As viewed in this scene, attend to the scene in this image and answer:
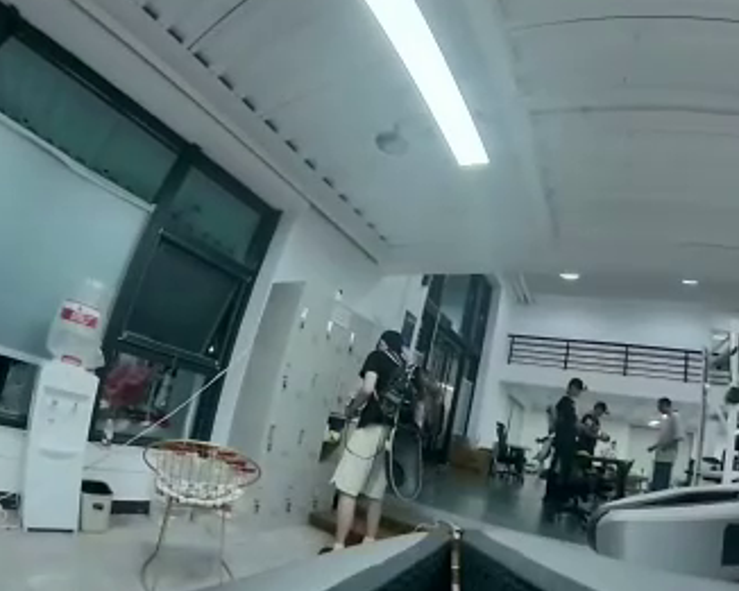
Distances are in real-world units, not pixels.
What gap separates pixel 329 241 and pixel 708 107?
3100 mm

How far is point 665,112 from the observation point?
4.696 feet

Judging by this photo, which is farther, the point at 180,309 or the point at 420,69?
the point at 180,309

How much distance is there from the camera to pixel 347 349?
2951 millimetres

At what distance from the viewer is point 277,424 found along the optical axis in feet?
7.666

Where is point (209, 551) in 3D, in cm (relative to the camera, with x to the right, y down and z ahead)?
(-100.2, 139.3, 161.5)

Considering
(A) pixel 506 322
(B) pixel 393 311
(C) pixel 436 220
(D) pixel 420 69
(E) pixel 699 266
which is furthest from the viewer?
(A) pixel 506 322

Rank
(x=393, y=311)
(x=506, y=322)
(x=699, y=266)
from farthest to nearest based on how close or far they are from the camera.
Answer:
(x=506, y=322) → (x=393, y=311) → (x=699, y=266)

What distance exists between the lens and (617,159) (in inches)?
74.03

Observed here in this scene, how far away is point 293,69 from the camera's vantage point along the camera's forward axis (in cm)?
215.4

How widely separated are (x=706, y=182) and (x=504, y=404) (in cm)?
379.5

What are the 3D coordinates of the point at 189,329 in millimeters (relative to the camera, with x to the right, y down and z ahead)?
(-1422, 224, 2670)

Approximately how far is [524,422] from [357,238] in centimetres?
340.2

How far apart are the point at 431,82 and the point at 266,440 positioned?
2327 millimetres

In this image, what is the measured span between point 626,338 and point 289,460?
4.500 metres

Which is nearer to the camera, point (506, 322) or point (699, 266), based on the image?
point (699, 266)

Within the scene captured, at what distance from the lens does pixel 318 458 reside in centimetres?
259.5

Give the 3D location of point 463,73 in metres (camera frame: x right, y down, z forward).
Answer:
(0.472, -1.294, 1.822)

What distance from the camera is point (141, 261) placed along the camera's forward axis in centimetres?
235.3

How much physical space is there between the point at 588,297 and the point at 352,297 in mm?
3420

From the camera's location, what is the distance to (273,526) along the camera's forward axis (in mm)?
2164

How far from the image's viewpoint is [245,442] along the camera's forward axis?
2.315 metres

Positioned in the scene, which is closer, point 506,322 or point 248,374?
point 248,374
